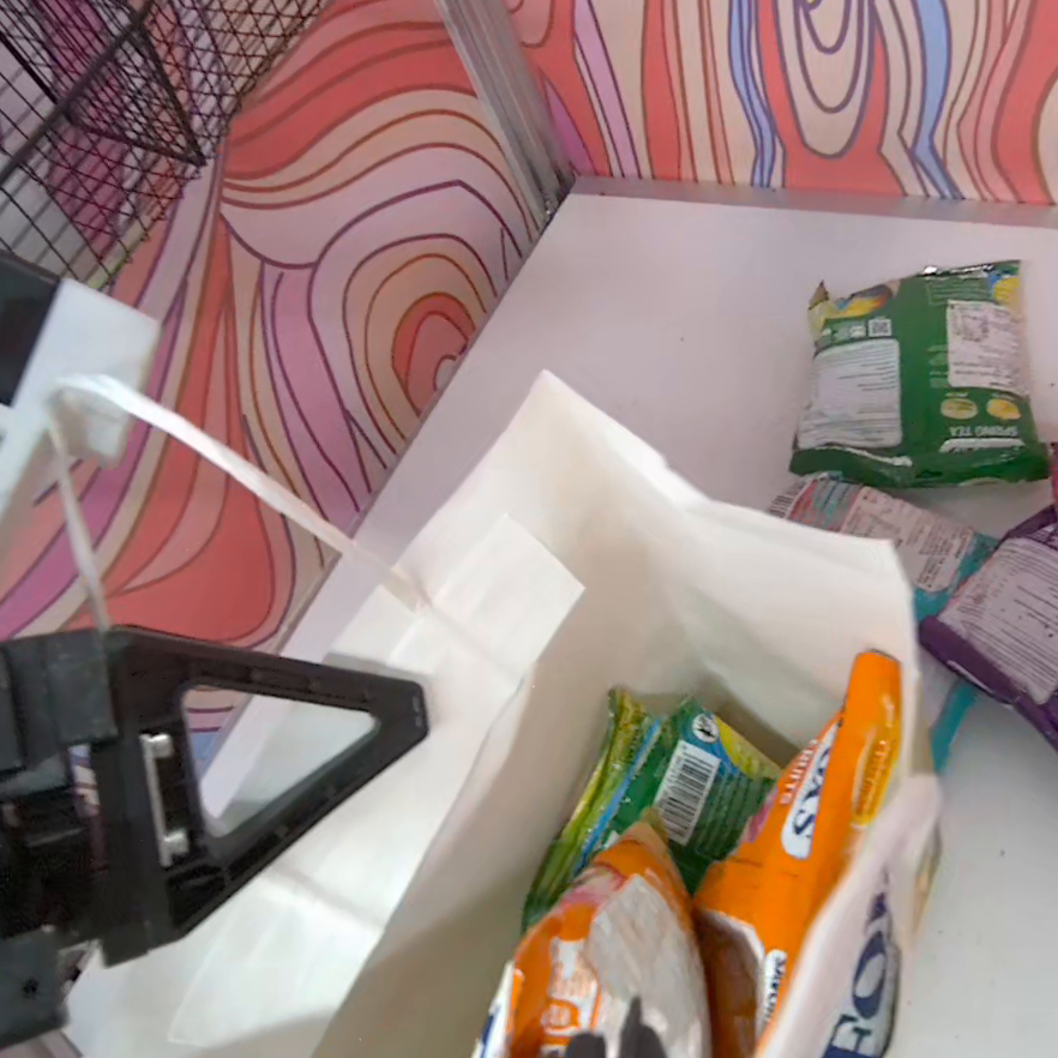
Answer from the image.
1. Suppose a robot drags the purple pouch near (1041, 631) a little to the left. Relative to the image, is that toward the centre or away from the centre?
toward the centre
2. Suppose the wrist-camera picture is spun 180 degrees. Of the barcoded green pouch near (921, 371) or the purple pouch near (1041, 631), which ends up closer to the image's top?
the purple pouch
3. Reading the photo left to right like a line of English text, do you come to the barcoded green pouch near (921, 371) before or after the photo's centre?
after
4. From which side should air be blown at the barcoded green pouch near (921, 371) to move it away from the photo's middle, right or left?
left
